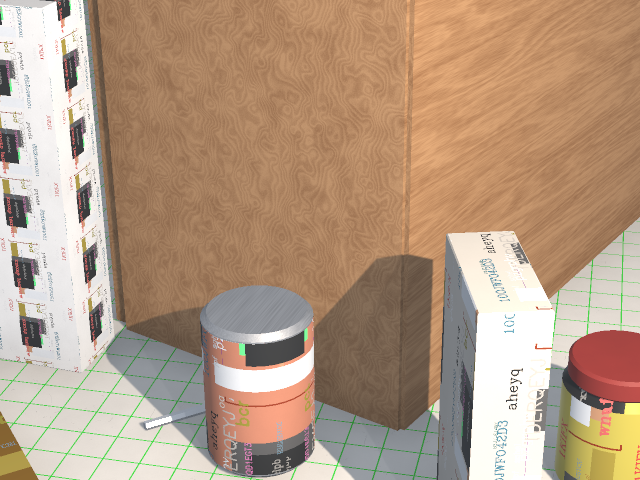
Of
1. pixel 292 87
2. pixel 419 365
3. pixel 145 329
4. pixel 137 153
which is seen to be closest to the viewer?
pixel 292 87

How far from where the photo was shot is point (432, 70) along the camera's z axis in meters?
0.773

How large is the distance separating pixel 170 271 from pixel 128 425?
13.0 centimetres

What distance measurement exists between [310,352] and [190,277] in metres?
0.168

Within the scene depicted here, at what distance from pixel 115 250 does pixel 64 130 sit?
14.3 centimetres

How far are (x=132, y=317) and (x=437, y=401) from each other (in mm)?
260

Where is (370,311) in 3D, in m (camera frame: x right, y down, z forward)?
(0.035, 0.049, 0.840)

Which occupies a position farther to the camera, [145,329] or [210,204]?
[145,329]

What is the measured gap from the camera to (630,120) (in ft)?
3.611

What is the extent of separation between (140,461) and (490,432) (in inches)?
10.88

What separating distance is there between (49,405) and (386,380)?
0.819 feet

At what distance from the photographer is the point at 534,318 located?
25.16 inches

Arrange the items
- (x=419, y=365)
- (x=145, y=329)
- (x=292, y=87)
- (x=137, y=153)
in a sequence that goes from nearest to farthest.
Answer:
1. (x=292, y=87)
2. (x=419, y=365)
3. (x=137, y=153)
4. (x=145, y=329)

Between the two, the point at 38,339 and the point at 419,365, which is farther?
the point at 38,339

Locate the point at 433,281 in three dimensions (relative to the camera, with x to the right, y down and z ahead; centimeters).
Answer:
(7.8, 2.9, 84.7)

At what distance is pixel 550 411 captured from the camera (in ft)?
2.906

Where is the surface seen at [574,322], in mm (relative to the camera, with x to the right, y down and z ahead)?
(208, 67, 1003)

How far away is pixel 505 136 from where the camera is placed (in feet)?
2.912

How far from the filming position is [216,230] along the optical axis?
0.898 metres

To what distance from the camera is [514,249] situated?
704 mm

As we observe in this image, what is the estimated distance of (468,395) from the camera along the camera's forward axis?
2.204ft

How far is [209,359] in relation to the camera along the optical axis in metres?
0.792
